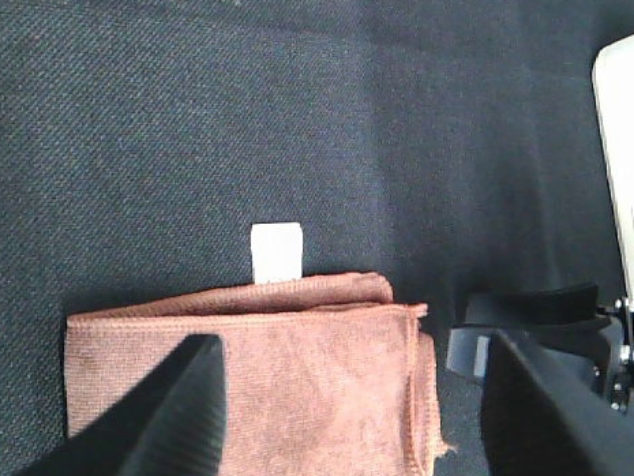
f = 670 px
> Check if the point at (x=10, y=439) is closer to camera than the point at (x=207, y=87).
Yes
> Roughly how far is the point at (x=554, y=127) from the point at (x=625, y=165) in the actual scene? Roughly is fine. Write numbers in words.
Six centimetres
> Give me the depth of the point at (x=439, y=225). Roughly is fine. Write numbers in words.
Thirty-eight centimetres
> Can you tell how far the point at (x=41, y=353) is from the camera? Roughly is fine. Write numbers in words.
Twenty-five centimetres
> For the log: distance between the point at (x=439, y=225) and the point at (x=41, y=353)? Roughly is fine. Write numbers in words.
Twenty-two centimetres
